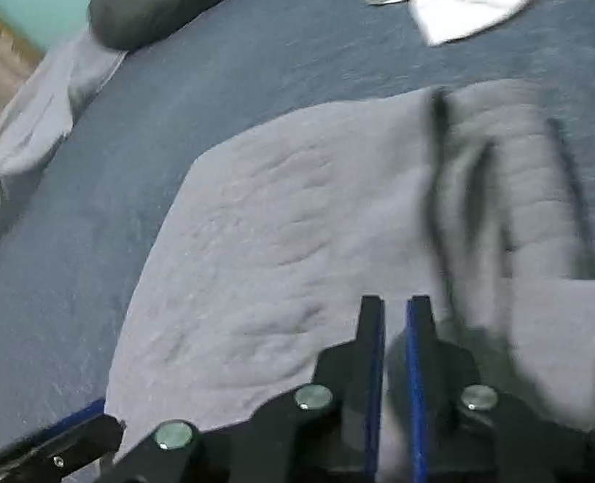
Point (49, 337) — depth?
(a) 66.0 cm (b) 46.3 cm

(b)

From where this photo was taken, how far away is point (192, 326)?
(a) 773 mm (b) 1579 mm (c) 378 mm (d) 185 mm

(d)

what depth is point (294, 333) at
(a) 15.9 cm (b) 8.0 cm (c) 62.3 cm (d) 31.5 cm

(a)

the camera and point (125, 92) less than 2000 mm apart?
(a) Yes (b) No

(a)

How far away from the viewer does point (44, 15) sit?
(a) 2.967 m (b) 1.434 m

(b)

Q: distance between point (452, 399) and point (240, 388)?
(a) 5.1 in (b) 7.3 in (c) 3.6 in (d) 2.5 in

(c)

